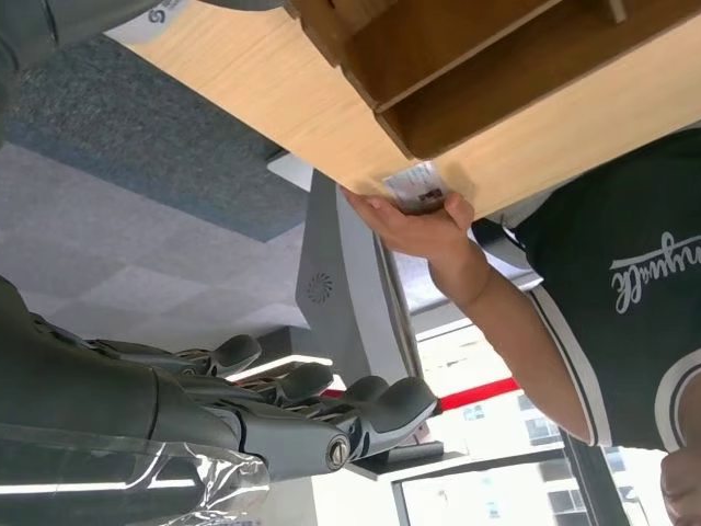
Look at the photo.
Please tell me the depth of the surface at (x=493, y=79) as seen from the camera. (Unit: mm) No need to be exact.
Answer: 206
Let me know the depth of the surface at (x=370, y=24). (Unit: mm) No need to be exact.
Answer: 223
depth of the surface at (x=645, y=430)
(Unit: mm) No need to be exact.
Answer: 695
